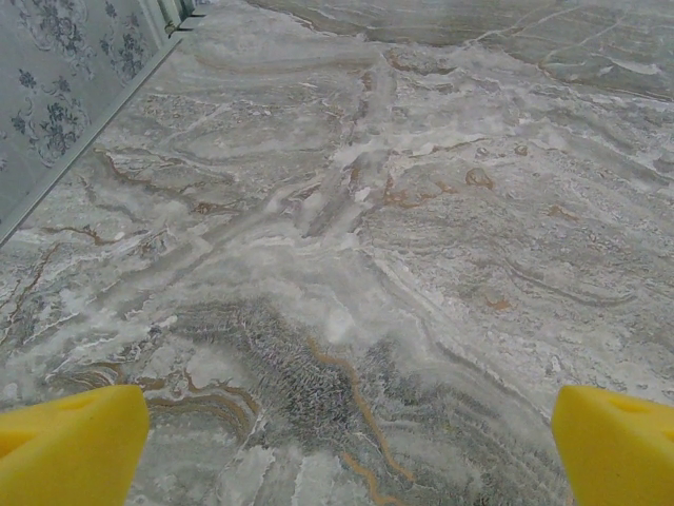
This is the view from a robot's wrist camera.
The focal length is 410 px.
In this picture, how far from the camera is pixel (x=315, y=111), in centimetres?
26.3 centimetres.
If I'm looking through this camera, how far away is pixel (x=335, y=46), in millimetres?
314 millimetres.
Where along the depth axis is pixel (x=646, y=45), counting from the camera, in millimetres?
282 millimetres.
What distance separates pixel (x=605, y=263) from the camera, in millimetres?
178 millimetres.
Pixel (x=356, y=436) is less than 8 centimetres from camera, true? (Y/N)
N.
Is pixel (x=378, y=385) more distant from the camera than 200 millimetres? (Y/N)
N.
